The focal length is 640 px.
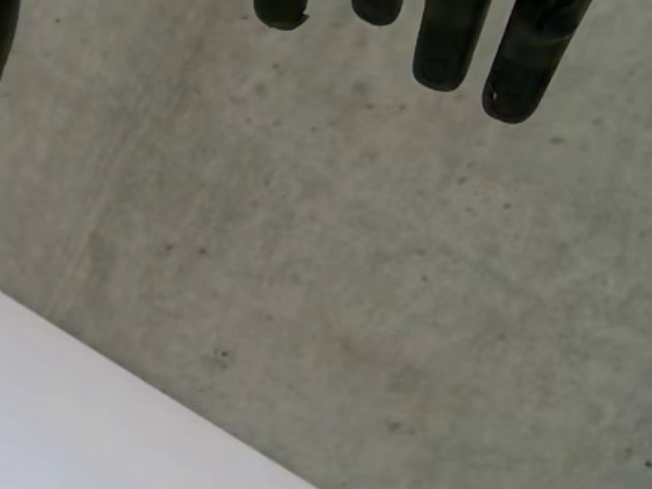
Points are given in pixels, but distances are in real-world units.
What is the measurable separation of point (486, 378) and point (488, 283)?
101mm

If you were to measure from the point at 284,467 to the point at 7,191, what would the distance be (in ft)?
1.50

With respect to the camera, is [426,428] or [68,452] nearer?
[68,452]

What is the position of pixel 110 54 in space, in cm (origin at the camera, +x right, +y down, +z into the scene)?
(-24.1, -21.4, 68.9)

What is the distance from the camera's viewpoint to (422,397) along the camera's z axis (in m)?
0.69

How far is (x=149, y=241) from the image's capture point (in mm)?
707

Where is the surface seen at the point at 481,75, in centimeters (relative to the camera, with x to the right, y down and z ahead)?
(15.3, -16.9, 65.4)

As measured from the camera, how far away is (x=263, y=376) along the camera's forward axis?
709mm

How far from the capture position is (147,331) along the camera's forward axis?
71.7cm

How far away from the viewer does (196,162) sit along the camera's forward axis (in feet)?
2.27

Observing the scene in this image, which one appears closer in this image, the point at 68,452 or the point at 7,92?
the point at 68,452

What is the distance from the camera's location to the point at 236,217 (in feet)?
2.28

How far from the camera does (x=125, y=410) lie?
63.5cm

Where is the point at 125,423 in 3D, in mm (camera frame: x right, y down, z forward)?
(-199, 178, 613)

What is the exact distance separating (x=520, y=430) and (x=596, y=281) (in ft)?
0.56

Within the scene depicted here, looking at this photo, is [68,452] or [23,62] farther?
[23,62]

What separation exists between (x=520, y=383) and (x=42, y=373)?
1.608ft

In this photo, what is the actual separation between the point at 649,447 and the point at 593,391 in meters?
0.08

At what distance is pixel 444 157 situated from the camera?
2.189ft

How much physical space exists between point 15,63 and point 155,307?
12.90 inches

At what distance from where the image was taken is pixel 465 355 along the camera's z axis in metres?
0.69
